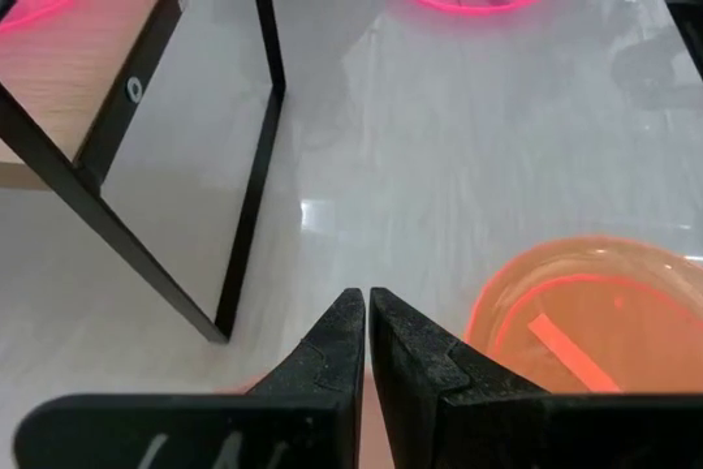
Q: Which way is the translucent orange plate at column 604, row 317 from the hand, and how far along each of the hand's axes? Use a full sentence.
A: To touch the translucent orange plate at column 604, row 317, the robot must shift its gripper 14.3 centimeters right, 6.4 centimeters down and 10.6 centimeters forward.
